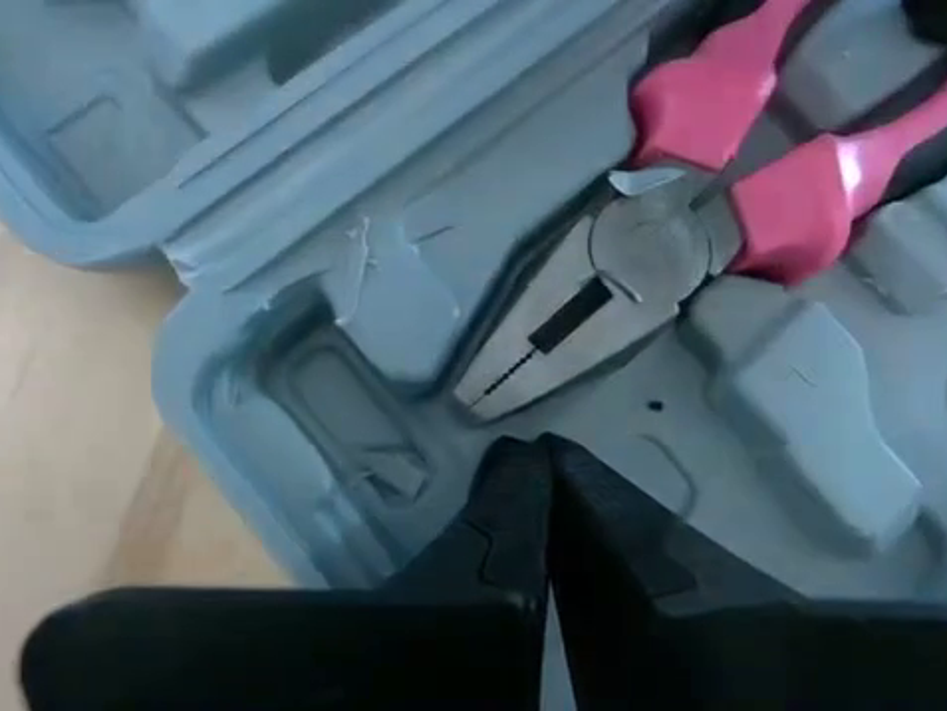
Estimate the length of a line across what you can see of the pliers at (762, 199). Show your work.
True size ~ 4.1 cm
Edge pixels: (640, 83), (830, 263)
Size in the image = sqrt((830 - 640)**2 + (263 - 83)**2) = 262 px
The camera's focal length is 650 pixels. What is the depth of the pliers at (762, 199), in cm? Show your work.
Distance from the camera = focal length * true size / size in the image = 650 * 4.1 / 262 = 10.2 cm
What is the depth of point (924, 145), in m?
0.105
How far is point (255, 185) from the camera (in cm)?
8.5
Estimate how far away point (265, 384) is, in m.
0.097
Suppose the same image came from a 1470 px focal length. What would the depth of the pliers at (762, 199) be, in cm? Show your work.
Distance from the camera = focal length * true size / size in the image = 1470 * 4.1 / 262 = 23.0 cm
